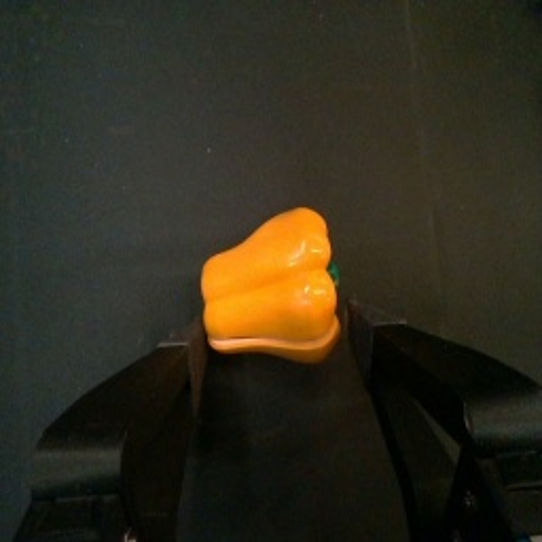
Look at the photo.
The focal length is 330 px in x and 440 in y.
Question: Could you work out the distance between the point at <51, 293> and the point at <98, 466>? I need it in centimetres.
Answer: 10.1 cm

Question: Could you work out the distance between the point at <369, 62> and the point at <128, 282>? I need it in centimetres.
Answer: 14.9 cm

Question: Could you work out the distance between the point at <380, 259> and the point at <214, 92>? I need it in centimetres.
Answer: 10.4 cm

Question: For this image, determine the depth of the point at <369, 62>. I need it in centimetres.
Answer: 17.7 cm

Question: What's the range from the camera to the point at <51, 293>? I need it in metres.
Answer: 0.145 m

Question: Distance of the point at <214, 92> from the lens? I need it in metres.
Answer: 0.162 m

